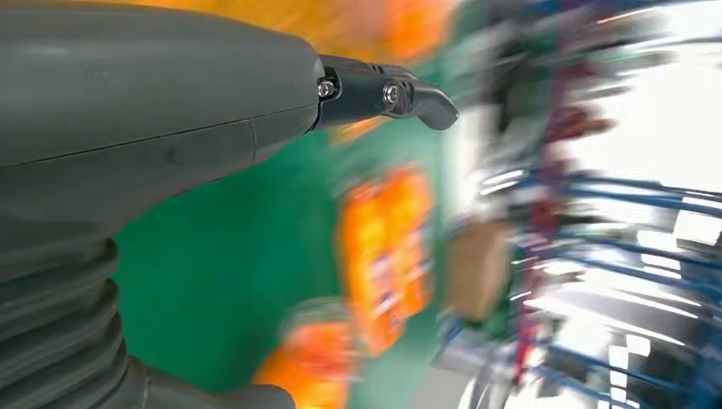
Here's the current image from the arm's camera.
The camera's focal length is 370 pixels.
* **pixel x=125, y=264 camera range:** 27.3 centimeters
